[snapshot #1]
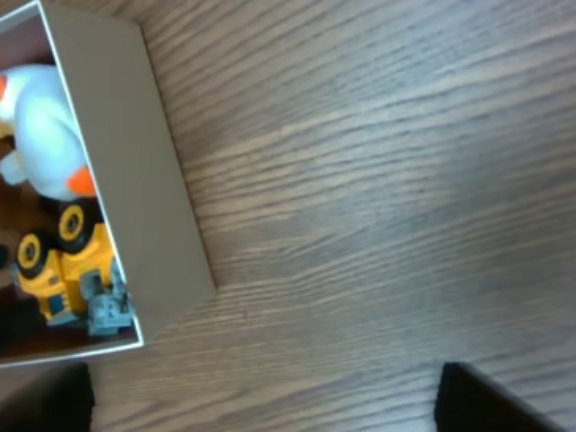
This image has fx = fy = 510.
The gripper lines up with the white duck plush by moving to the left.
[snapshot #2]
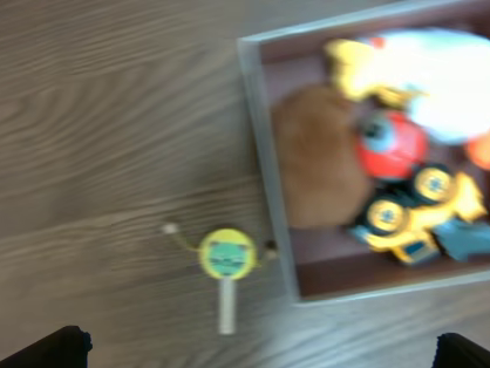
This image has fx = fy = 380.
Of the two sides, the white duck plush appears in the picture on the right.
